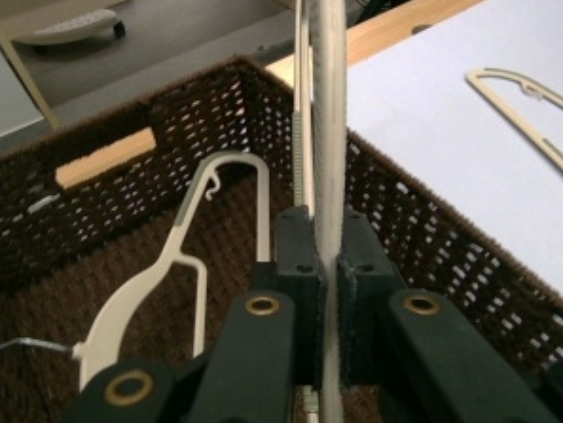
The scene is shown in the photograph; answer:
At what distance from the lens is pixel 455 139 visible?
44.1cm

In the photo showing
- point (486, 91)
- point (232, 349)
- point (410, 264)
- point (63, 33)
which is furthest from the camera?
point (63, 33)

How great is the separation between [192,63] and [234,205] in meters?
1.396

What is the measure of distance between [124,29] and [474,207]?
1.788 m

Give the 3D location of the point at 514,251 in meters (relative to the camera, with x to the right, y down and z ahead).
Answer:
(0.199, 0.034, 0.353)

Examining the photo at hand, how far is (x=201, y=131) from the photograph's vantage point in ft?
1.185

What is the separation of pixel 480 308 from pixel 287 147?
191 millimetres

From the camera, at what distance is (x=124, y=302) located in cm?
25.3

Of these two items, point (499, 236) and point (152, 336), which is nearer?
point (152, 336)

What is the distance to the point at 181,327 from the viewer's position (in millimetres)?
315

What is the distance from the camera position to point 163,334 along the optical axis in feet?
1.019

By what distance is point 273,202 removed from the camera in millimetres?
385

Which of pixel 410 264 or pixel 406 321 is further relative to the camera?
pixel 410 264

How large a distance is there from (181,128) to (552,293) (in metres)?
0.282

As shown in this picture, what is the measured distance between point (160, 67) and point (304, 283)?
1.703 metres

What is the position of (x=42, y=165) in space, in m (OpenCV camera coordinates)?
(-0.171, -0.032, 0.290)

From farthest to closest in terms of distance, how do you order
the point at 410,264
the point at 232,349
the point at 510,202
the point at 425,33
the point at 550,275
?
the point at 425,33, the point at 510,202, the point at 550,275, the point at 410,264, the point at 232,349

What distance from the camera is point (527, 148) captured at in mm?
429

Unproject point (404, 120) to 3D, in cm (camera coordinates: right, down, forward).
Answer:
(13.7, -10.1, 46.2)

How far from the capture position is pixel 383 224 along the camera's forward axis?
0.920ft

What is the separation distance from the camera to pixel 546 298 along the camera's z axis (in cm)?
19.7

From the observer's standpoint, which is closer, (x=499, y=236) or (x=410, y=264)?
(x=410, y=264)

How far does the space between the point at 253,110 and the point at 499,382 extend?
33.3cm
